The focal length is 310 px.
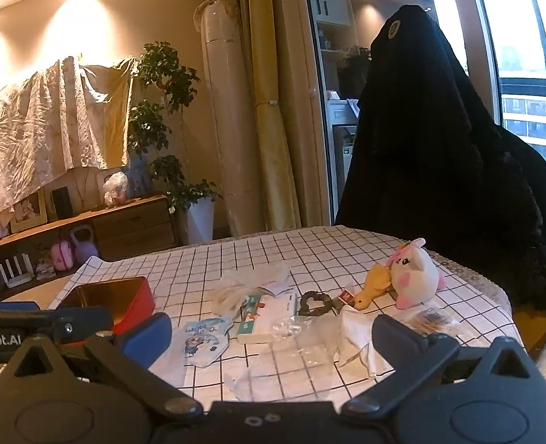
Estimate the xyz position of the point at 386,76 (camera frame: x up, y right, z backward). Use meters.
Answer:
(0.483, 0.367, -0.884)

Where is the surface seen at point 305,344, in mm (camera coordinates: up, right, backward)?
(-180, 49, -431)

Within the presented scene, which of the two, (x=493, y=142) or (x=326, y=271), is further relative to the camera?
(x=493, y=142)

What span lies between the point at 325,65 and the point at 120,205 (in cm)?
188.1

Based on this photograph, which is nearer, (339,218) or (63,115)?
(339,218)

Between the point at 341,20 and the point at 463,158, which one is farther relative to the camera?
the point at 341,20

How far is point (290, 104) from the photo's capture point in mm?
1862

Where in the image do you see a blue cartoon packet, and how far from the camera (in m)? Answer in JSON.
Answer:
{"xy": [206, 337], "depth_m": 0.462}

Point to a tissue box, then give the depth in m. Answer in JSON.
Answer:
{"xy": [268, 317], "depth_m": 0.475}

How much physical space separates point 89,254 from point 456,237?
79.05 inches

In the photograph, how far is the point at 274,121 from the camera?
6.182 ft

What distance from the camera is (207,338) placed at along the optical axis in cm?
45.8

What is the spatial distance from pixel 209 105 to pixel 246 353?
1.99m

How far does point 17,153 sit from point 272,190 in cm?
186.0

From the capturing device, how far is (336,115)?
78.61 inches

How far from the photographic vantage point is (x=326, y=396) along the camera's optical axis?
32.7cm

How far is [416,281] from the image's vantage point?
45.2cm

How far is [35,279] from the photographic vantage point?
1.65 metres

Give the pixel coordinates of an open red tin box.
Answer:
[122,300]

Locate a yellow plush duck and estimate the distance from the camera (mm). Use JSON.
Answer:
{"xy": [375, 285], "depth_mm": 517}

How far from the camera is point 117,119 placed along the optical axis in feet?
6.25
